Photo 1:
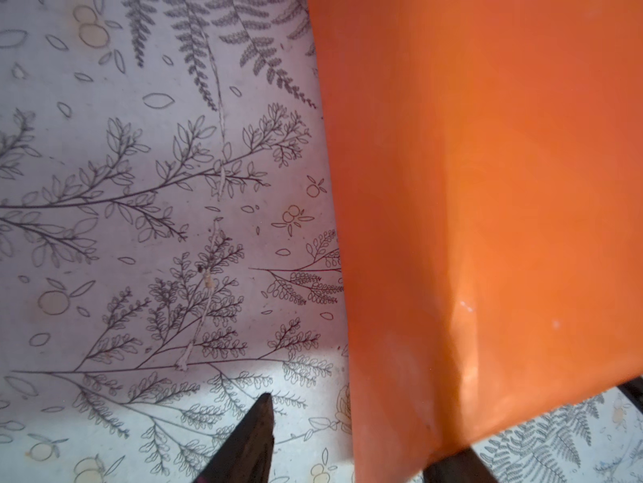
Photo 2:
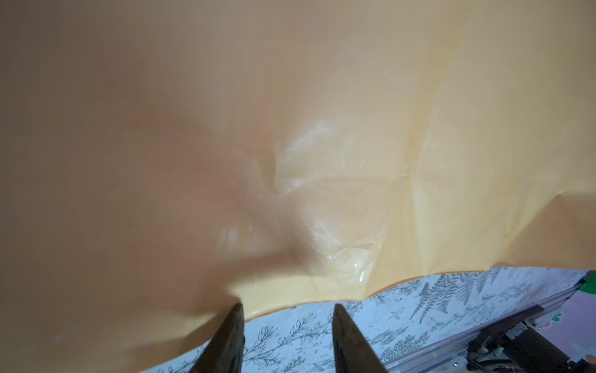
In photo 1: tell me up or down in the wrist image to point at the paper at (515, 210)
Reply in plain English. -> Shift up.
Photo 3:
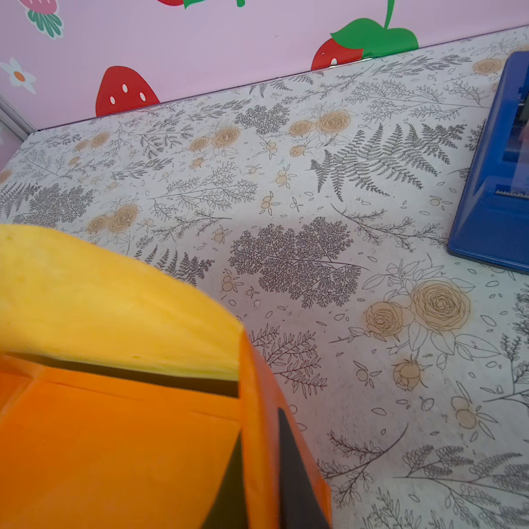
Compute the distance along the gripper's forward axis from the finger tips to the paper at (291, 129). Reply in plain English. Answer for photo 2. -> The paper at (291, 129) is 1.4 cm ahead.
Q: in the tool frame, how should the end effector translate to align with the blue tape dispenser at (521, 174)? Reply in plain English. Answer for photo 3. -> Move the gripper 16.0 cm right and 4.8 cm up.
